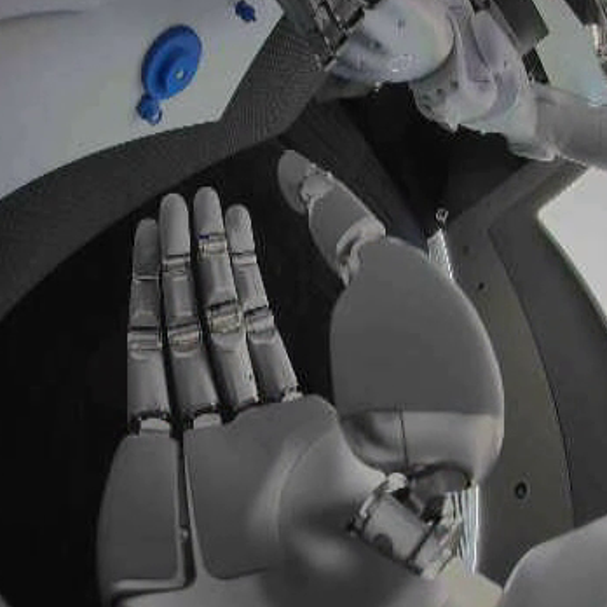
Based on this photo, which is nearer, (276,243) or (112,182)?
(112,182)

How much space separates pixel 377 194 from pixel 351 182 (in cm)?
46.2

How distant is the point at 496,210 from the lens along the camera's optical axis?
206.7 cm

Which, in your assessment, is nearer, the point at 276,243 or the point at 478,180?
the point at 276,243

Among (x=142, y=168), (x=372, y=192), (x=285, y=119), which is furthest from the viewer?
(x=372, y=192)

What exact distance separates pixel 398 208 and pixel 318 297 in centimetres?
185.1

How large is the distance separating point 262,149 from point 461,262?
2337 millimetres

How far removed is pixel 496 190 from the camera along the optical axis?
214.2cm

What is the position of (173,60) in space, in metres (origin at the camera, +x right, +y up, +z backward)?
(-0.111, 0.159, -0.132)

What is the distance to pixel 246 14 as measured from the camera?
139 millimetres

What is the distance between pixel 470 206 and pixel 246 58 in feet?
10.39

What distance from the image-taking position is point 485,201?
2.25 metres

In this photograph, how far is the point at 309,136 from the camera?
1459mm

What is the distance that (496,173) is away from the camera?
2.04m

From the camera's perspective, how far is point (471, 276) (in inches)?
81.89

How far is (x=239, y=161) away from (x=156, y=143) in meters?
0.83

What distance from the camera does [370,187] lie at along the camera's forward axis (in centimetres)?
197.7

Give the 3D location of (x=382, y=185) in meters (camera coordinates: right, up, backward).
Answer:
(0.845, 0.979, -2.243)

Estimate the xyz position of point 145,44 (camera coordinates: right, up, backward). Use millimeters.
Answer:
(-124, 155, -108)

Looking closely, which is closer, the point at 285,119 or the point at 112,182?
the point at 112,182

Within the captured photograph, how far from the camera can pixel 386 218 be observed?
1.98 metres

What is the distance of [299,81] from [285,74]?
96 millimetres

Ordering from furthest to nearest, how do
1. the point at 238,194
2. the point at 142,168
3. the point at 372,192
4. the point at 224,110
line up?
the point at 372,192, the point at 238,194, the point at 224,110, the point at 142,168
